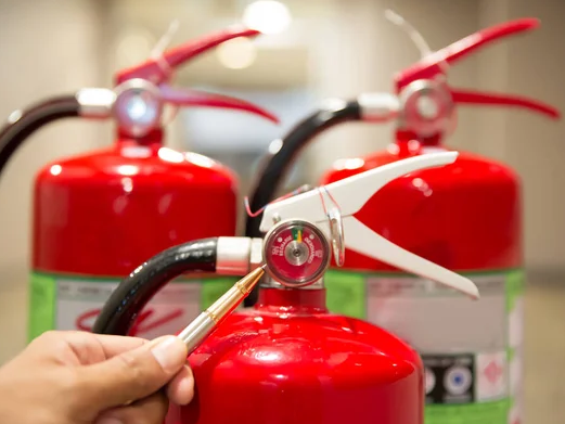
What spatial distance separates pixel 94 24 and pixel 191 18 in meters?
0.18

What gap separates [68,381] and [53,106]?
34cm

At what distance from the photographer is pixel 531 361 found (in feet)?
3.38

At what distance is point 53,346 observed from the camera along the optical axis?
34 cm

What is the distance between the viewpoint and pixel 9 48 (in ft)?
3.22

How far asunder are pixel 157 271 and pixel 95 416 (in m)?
0.09

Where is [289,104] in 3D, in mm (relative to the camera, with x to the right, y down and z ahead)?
(13, -215, 1446)

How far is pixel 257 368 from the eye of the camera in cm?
35

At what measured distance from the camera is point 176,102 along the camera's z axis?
1.94ft

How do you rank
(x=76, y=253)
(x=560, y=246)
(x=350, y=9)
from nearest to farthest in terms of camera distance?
(x=76, y=253) < (x=560, y=246) < (x=350, y=9)

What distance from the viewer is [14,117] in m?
0.61

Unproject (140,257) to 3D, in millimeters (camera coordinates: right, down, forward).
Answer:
(-102, 33, 518)

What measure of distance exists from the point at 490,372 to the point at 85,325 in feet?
0.97

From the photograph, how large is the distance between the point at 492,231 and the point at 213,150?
1035 mm

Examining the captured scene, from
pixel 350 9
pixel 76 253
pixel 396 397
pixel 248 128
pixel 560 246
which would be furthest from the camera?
pixel 248 128

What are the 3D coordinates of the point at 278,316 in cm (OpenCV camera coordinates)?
(0, 6, 40)

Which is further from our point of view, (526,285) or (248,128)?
(248,128)

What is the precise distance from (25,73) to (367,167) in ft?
2.16

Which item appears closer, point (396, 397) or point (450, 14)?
point (396, 397)

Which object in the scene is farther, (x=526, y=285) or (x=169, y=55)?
(x=526, y=285)

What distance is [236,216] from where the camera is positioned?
1.89 ft

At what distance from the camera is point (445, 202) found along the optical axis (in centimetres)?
51

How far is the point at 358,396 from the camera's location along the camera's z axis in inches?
13.8
